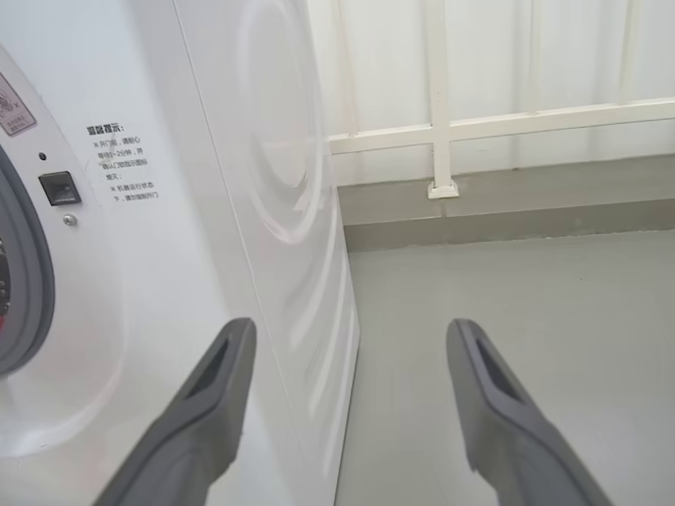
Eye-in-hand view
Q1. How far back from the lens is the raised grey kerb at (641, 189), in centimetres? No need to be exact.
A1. 111 centimetres

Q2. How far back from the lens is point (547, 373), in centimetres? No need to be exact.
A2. 75 centimetres

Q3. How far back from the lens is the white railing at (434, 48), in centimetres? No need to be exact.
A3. 113 centimetres

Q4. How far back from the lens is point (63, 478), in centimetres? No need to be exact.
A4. 45 centimetres

